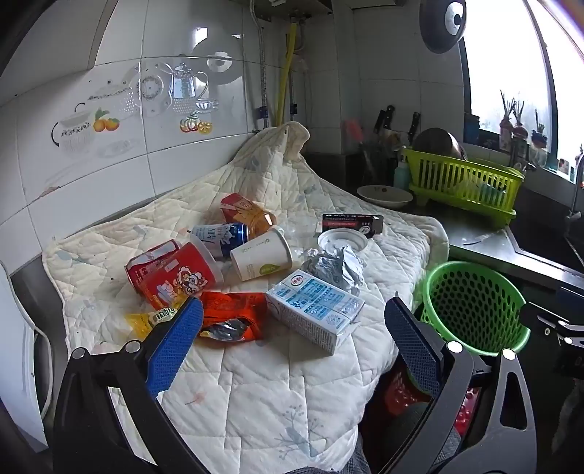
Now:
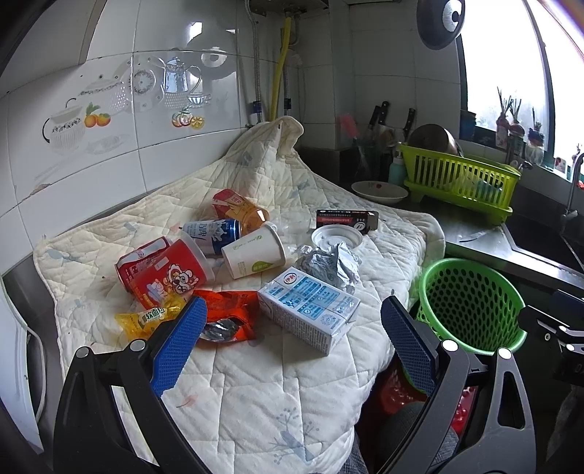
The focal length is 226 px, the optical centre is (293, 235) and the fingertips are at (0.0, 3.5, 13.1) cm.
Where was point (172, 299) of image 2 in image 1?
[182, 300]
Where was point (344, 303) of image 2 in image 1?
[349, 304]
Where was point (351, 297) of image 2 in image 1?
[356, 298]
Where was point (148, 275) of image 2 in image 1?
[158, 276]
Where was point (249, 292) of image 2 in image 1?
[257, 294]
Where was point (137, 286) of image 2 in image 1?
[147, 287]
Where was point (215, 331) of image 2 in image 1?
[224, 331]
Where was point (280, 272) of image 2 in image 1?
[287, 274]
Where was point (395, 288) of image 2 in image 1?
[399, 290]
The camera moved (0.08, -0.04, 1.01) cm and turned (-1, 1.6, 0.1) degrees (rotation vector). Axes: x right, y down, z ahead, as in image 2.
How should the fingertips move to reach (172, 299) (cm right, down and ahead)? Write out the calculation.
Match in image 1: (182, 300)
Lens distortion: too large to triangulate
Depth by eye ≈ 26.8 cm
Right of the camera ≈ -16.7 cm
Down from the camera ≈ 8.8 cm
From the fingertips = (right, down, depth) - fingertips = (-16.7, 8.8, 26.8) - (0.0, 3.5, 13.1) = (-16.7, 5.3, 13.7) cm
Is that point where the fingertips would close? no
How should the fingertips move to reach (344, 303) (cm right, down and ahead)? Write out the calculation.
Match in image 1: (349, 304)
Lens distortion: small
Without the rotation = (349, 304) rotated by (1, -1.6, -0.1) degrees = (342, 299)
Shift in y = 299 - 303 = -4 px, too small to triangulate
Depth by eye ≈ 24.0 cm
Right of the camera ≈ 5.6 cm
Down from the camera ≈ 7.6 cm
From the fingertips = (right, down, depth) - fingertips = (5.6, 7.6, 24.0) - (0.0, 3.5, 13.1) = (5.6, 4.1, 10.9) cm
Is that point where the fingertips would close? no
